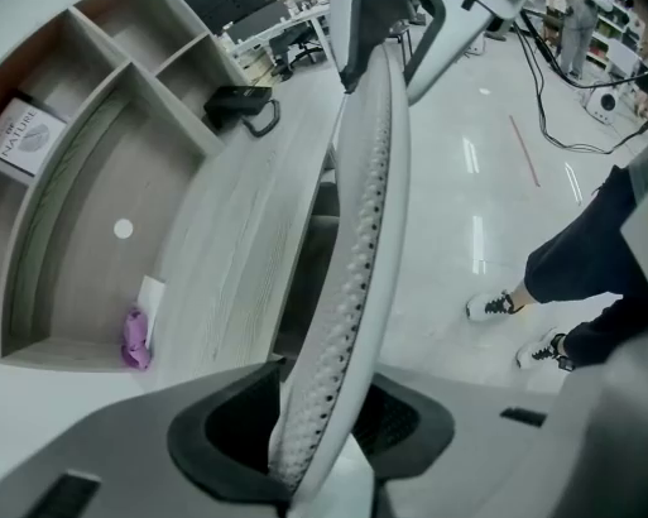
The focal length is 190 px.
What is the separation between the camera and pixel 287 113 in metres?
0.433

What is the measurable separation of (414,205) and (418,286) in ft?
1.438

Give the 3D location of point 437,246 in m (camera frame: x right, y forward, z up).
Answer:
(0.561, 0.880, 0.064)

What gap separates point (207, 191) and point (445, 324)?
101.9cm

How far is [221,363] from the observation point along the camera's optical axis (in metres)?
0.258

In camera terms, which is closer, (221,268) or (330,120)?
(221,268)

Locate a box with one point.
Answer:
(23,134)

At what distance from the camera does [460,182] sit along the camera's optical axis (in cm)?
94.1

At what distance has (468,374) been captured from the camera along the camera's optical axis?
0.657 m

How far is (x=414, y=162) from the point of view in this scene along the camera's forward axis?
3.477 ft

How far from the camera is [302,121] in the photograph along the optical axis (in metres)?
0.398

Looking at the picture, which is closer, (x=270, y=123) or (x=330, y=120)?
(x=330, y=120)

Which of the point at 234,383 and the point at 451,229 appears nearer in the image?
the point at 234,383

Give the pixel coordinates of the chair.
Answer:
(366, 205)

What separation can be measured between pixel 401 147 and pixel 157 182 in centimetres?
60.6

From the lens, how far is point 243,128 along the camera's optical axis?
0.476 metres

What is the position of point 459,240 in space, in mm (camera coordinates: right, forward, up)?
(673, 856, 98)

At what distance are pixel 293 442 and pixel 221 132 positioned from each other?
75.4 cm

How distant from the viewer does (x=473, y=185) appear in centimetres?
91.5
